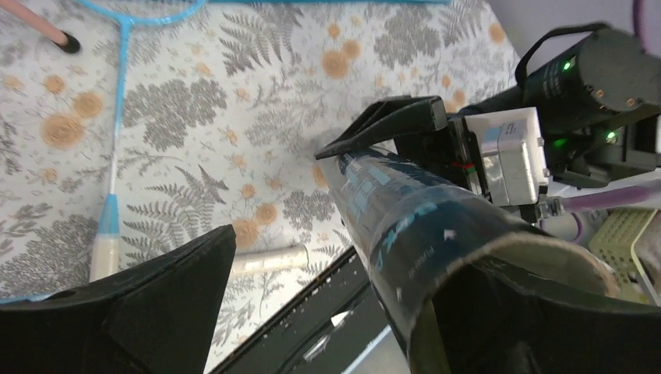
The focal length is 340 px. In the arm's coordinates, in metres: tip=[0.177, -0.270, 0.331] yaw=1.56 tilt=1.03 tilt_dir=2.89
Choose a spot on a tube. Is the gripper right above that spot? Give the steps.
Tube: pixel (602, 202)
Going straight down, the gripper lands at: (238, 228)
Error right in the image ~ 0.158 m
Error up in the image ~ 0.018 m
Image right, in the arm's axes = (cos(yaw), sin(yaw)) = (cos(1.56), sin(1.56)) = (0.011, 1.000)
Image up, in the arm's axes = (-sin(yaw), cos(yaw)) = (-1.000, 0.011)
Move = error right * image right + error up * image up = 0.158 * (0.011, 1.000) + 0.018 * (-1.000, 0.011) = (-0.016, 0.158) m
Target = tip + move = (0.177, -0.270) + (-0.016, 0.158) = (0.161, -0.112) m
Length of the move = sqrt((-0.016)**2 + 0.158**2) = 0.159 m
Lined up (within 0.02 m)? 0.159 >= 0.02, so no
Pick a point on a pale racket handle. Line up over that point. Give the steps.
Pale racket handle: pixel (104, 266)
Going straight down, the gripper lands at: (238, 228)
Error right in the image ~ -0.142 m
Error up in the image ~ -0.041 m
Image right, in the arm's axes = (cos(yaw), sin(yaw)) = (cos(1.56), sin(1.56)) = (0.011, 1.000)
Image up, in the arm's axes = (-sin(yaw), cos(yaw)) = (-1.000, 0.011)
Move = error right * image right + error up * image up = -0.142 * (0.011, 1.000) + (-0.041) * (-1.000, 0.011) = (0.039, -0.142) m
Target = tip + move = (0.177, -0.270) + (0.039, -0.142) = (0.216, -0.412) m
Length of the move = sqrt(0.039**2 + (-0.142)**2) = 0.147 m
Lined up before the move (within 0.02 m)? 0.147 >= 0.02, so no
